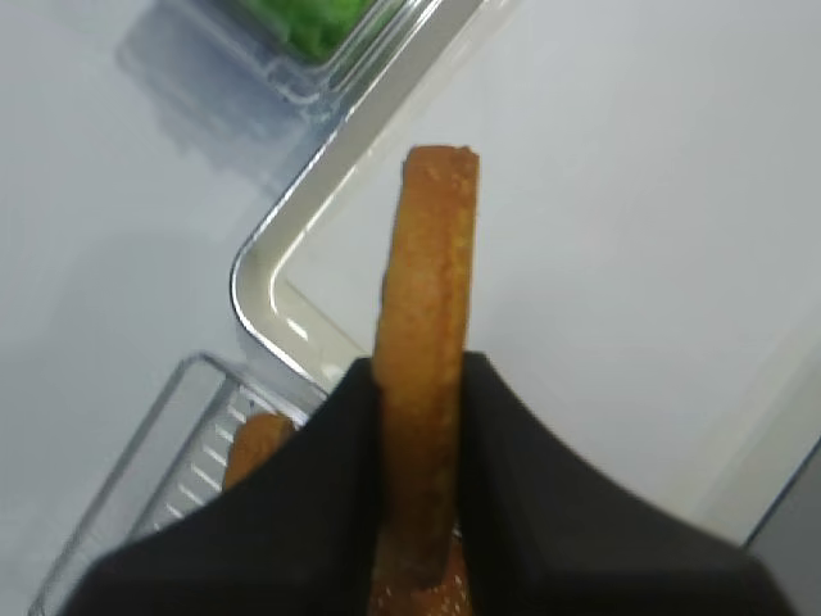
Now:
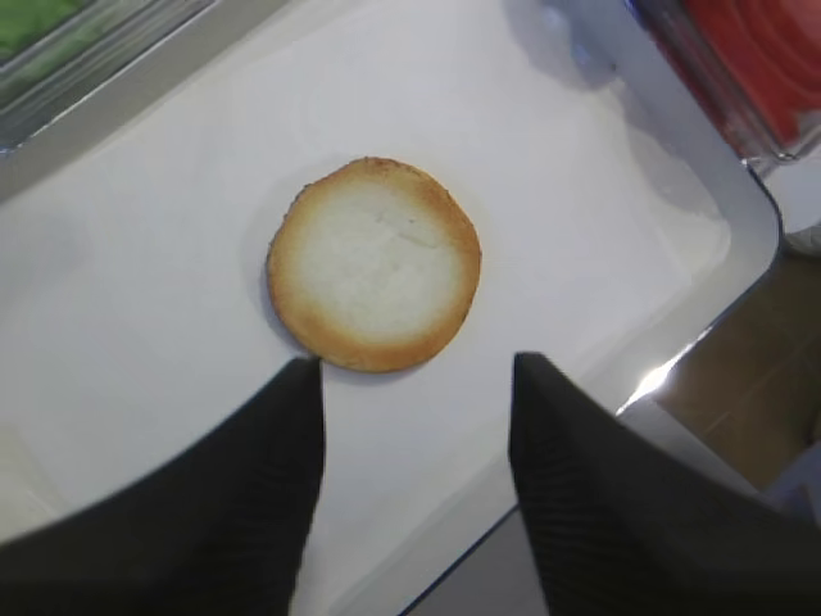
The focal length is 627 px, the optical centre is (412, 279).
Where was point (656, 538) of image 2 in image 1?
on the gripper
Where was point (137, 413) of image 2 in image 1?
[487, 316]
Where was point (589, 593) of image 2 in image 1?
on the gripper
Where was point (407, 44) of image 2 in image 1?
out of view
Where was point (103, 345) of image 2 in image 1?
hidden
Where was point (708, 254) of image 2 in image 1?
out of view
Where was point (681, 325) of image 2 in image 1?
out of view
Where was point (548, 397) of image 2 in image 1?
on the gripper
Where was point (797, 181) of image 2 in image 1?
out of view
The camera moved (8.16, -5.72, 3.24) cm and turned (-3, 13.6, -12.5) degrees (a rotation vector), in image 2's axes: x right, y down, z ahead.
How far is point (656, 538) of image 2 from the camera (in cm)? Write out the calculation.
Same point in image 1: it moves with the camera, so can't triangulate
Depth ≈ 6.0 cm
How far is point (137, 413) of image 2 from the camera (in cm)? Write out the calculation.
Same point in image 1: (487, 316)
Lens distortion: small
Corrected for the turn = (487, 316) rotated by (3, -13.6, 12.5) degrees = (332, 282)
Shift in x = 332 − 137 = 195 px
Pixels from centre = 332 − 412 = -80 px
Depth = (focal length × move right − pixels from centre × move ahead) ÷ shift = (627 × 8.16 − (-80) × 3.24) ÷ 195 = (5116.32 − (-259.2)) ÷ 195 = 5375.52 ÷ 195 = 27.6 cm
